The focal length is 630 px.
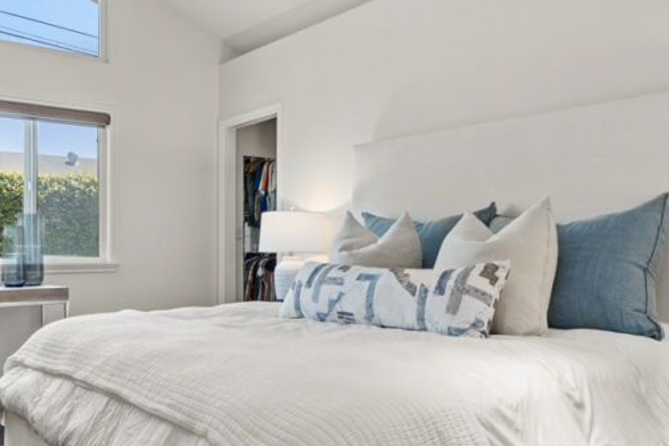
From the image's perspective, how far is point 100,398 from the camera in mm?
1770

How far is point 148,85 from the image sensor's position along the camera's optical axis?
4.78 meters

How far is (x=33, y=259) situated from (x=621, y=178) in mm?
3277

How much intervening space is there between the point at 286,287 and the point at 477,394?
225 cm

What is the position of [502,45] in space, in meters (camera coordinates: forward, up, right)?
(3.30, 0.87, 0.81)

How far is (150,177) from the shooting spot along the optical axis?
4.78m

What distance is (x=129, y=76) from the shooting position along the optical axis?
4680 millimetres

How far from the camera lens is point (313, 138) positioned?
4317mm

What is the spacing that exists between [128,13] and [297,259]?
2.32 m

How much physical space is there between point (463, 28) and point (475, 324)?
1.92 meters

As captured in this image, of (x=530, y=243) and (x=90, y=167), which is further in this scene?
(x=90, y=167)

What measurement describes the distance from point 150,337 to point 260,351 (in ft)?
1.46

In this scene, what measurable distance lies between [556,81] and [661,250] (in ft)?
3.14

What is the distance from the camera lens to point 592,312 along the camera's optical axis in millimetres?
2385

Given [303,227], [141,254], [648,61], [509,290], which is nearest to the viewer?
[509,290]

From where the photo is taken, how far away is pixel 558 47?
3.10m

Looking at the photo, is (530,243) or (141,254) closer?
(530,243)

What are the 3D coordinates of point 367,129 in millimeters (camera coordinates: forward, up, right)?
(3966, 569, 179)

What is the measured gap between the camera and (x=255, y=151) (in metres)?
5.70

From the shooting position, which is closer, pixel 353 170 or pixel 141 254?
pixel 353 170

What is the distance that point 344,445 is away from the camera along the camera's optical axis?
117 centimetres

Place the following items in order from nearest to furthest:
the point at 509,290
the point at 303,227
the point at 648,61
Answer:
the point at 509,290
the point at 648,61
the point at 303,227

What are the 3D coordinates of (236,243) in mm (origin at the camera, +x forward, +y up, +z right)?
(5222, -174, -829)
